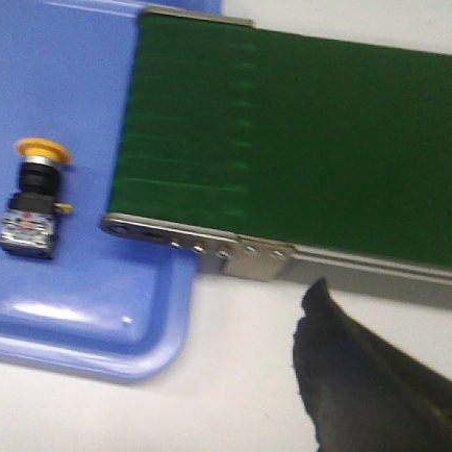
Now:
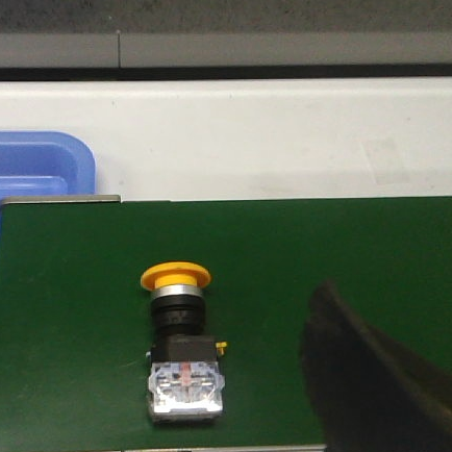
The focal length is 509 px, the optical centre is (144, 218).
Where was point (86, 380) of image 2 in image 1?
[210, 172]
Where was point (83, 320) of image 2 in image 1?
[211, 124]
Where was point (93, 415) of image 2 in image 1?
[213, 199]
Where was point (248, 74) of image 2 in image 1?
out of view
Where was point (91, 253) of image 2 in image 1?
[223, 68]
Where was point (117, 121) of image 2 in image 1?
out of view
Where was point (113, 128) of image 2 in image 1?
out of view
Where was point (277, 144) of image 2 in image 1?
[407, 8]
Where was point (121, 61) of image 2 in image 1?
out of view
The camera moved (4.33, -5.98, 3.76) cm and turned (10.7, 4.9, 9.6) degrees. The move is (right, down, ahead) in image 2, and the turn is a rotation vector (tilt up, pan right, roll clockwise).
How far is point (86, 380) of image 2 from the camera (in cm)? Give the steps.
Same point in image 1: (210, 172)
Lens distortion: small
With the camera's turn undone = (210, 172) rotated by (-10.7, -4.9, -9.6) degrees = (166, 260)
Shift in y = 260 - 380 = -120 px
Pixels from centre = 260 - 218 = 42 px
Depth = (focal length * move down - pixels from centre * move ahead) / shift = (509 * (-5.98) - 42 * 3.76) / (-120) = (-3043.82 - 157.92) / (-120) = -3201.74 / (-120) = 26.7 cm
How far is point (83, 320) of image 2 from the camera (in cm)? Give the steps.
Same point in image 1: (211, 124)
Lens distortion: small
With the camera's turn undone = (211, 124) rotated by (-10.7, -4.9, -9.6) degrees = (158, 214)
Shift in y = 214 - 320 = -106 px
Pixels from centre = 214 - 218 = -4 px
Depth = (focal length * move down - pixels from centre * move ahead) / shift = (509 * (-5.98) - (-4) * 3.76) / (-106) = (-3043.82 - (-15.04)) / (-106) = -3028.78 / (-106) = 28.6 cm
